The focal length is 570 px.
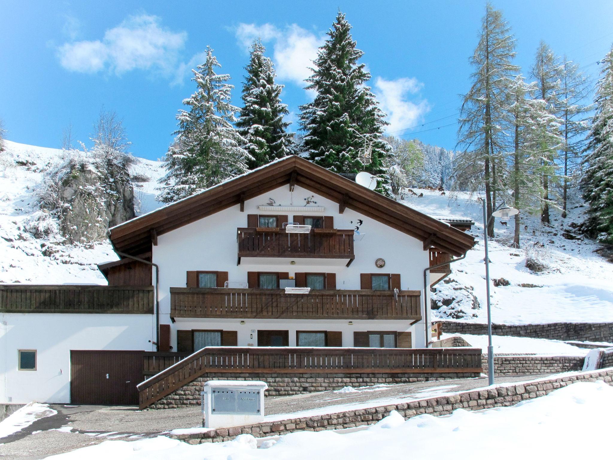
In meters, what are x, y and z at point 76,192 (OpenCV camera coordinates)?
(-15.75, -2.57, 38.97)

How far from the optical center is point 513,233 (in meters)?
47.8

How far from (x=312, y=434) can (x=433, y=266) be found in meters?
13.4

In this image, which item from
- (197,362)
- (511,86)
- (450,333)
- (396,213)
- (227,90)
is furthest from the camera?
(511,86)

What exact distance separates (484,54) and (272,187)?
3141 centimetres

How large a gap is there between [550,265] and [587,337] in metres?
11.3

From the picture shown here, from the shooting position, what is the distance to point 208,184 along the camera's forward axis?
35.7 meters

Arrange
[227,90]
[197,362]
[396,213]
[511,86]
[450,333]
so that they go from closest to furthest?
[197,362], [396,213], [450,333], [227,90], [511,86]

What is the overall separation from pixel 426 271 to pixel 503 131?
26882 millimetres

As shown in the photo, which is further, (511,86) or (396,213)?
(511,86)

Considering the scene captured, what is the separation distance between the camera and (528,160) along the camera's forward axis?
4553 centimetres

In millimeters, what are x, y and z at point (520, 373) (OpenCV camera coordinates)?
(7834, 5254, 20797)

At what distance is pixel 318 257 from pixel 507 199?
1114 inches

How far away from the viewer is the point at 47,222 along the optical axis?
37.0 m

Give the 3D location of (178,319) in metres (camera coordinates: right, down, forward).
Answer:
(-4.91, 3.45, 21.81)

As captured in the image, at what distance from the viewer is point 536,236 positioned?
47.2m

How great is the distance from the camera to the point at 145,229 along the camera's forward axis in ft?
72.1

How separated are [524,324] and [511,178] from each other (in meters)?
18.0

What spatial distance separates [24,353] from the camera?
21188mm

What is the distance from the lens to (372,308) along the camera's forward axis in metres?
21.9

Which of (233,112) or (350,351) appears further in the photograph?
(233,112)

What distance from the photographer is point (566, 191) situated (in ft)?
181

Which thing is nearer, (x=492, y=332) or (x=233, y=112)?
(x=492, y=332)
